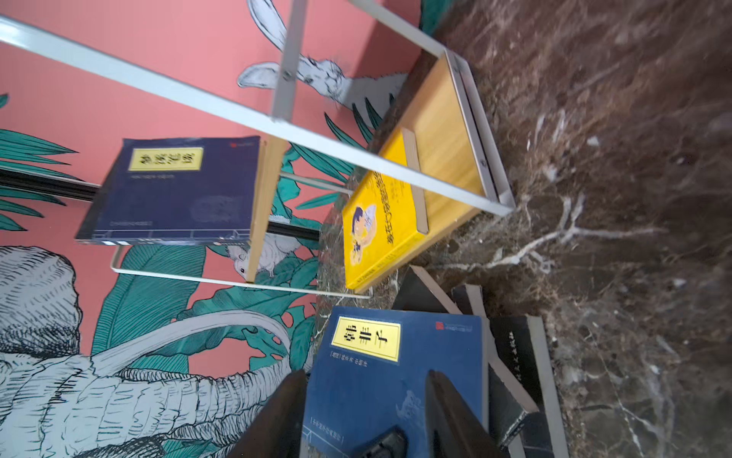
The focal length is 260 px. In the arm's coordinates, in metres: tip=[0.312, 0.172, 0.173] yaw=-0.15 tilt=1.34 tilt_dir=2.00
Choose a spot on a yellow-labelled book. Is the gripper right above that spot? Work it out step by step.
Yellow-labelled book: at (384, 210)
Spot straight below the gripper: (617, 384)
Gap right in the picture ≈ -0.158 m
Gap up in the picture ≈ 0.190 m
Picture right, in the arm's axes = (cos(yaw), sin(yaw)) = (cos(-0.15), sin(-0.15)) = (0.989, -0.149)
Picture up, in the arm's axes = (-sin(yaw), cos(yaw)) = (0.149, 0.989)
Move = gap right · picture right + gap up · picture up = -0.158 · (0.989, -0.149) + 0.190 · (0.149, 0.989) = (-0.128, 0.211) m
Goal = tip + move = (0.312, 0.172) + (-0.128, 0.211) = (0.184, 0.383) m
Distance to move = √((-0.128)² + 0.211²) = 0.247 m
Lined up (within 0.02 m)? 0.247 ≥ 0.02, so no
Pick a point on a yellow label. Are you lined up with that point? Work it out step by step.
Yellow label: at (372, 337)
Spot straight below the gripper: (617, 384)
Gap right in the picture ≈ -0.146 m
Gap up in the picture ≈ 0.037 m
Picture right, in the arm's axes = (cos(yaw), sin(yaw)) = (cos(-0.15), sin(-0.15)) = (0.989, -0.149)
Picture up, in the arm's axes = (-sin(yaw), cos(yaw)) = (0.149, 0.989)
Move = gap right · picture right + gap up · picture up = -0.146 · (0.989, -0.149) + 0.037 · (0.149, 0.989) = (-0.139, 0.058) m
Goal = tip + move = (0.312, 0.172) + (-0.139, 0.058) = (0.173, 0.230) m
Distance to move = √((-0.139)² + 0.058²) = 0.151 m
Lined up (within 0.02 m)? 0.151 ≥ 0.02, so no
